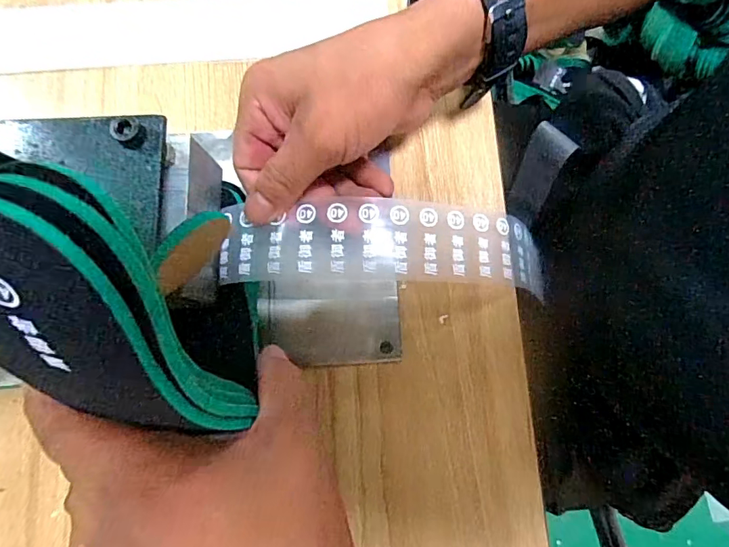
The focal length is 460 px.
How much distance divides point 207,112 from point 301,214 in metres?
0.11

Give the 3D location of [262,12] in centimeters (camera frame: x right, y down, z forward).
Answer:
(-6.4, -16.7, 30.3)

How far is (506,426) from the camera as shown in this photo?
0.804ft

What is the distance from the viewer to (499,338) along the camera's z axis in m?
0.26

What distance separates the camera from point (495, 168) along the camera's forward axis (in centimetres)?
27.1

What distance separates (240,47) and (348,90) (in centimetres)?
13.4

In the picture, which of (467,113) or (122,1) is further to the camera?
(122,1)

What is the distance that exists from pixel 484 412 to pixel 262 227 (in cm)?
15.4

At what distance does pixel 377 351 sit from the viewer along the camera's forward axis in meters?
0.26

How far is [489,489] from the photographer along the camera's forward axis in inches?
9.38

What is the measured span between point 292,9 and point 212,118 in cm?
8.8

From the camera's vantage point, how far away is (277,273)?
0.24 m

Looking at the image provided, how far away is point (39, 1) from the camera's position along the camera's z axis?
0.33 metres

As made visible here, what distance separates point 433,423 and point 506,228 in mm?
116

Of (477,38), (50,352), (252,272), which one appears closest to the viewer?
(50,352)

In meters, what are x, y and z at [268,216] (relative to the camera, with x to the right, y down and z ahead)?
(-0.048, -0.029, 0.240)

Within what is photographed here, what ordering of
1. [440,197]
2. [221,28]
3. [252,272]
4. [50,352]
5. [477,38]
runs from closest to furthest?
1. [50,352]
2. [477,38]
3. [252,272]
4. [440,197]
5. [221,28]

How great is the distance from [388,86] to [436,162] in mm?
79

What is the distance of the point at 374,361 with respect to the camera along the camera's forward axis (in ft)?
0.83

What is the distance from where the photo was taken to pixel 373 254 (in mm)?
235

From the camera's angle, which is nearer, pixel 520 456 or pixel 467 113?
pixel 520 456

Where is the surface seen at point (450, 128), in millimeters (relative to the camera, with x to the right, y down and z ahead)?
(53, -88, 277)

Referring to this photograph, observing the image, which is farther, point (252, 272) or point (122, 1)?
point (122, 1)
